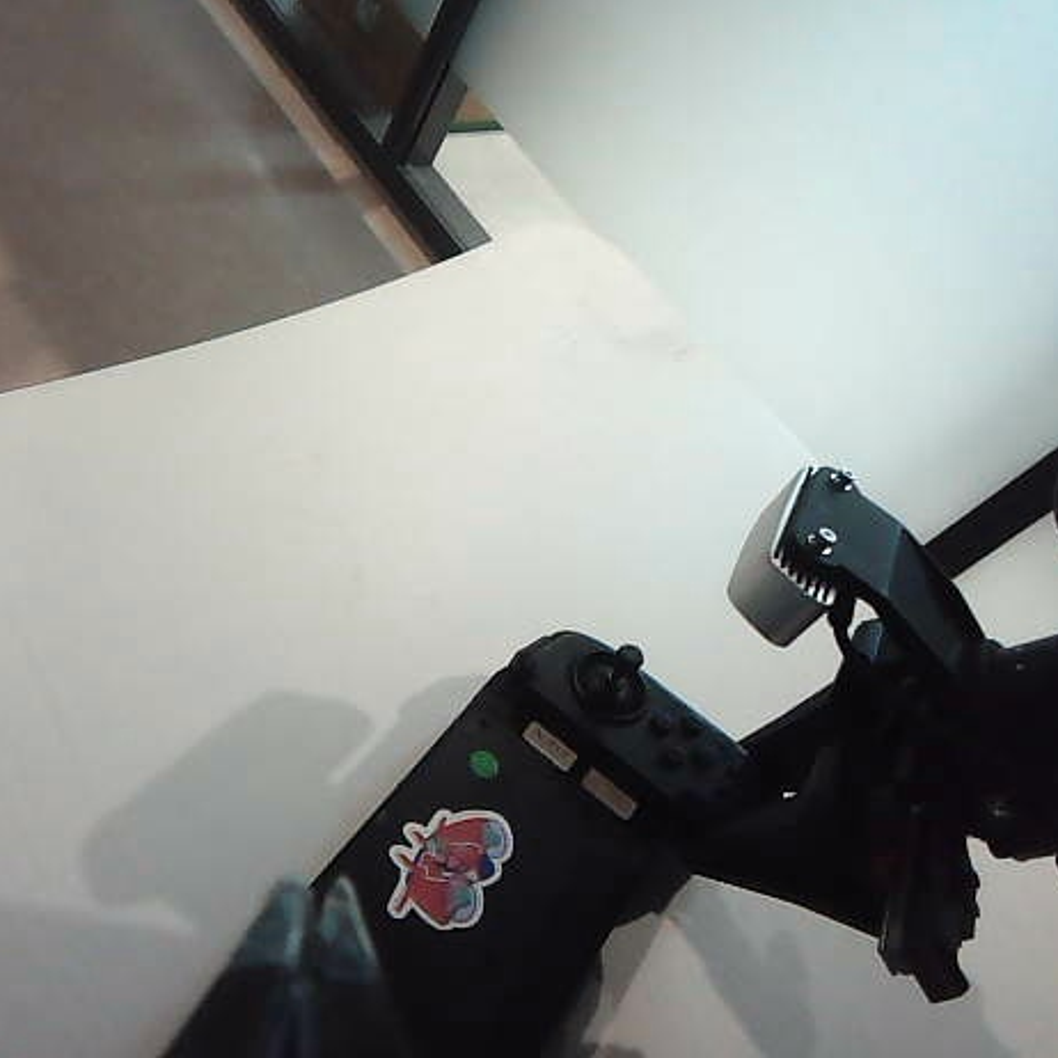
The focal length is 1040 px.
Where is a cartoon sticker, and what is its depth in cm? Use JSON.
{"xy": [452, 857], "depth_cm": 33.5}
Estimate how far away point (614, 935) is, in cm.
37.3
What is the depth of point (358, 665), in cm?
39.7
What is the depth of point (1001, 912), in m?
0.45
